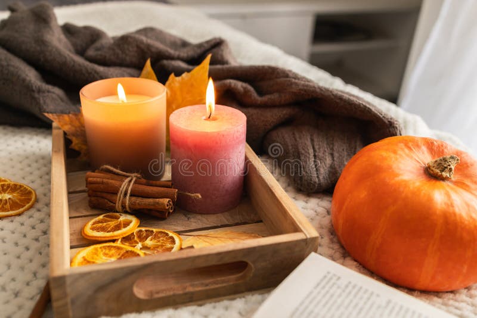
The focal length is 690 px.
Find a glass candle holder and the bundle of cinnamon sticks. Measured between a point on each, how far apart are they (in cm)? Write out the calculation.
Glass candle holder: pixel (126, 125), depth ≈ 63.0 cm
Bundle of cinnamon sticks: pixel (138, 195), depth ≈ 60.5 cm
Difference in the image plane ≈ 6.5 cm
Depth difference = 63.0 − 60.5 = 2.5 cm
Straight-line distance = √(difference in the image plane² + depth difference²) = √(6.5² + 2.5²) = 7.0 cm
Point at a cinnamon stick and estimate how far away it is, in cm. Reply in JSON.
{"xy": [134, 189], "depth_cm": 60.5}
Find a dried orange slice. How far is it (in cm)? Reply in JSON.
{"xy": [104, 253], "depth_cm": 54.6}
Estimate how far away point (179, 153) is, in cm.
59.8
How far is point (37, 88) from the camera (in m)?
0.75
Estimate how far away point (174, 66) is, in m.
0.81
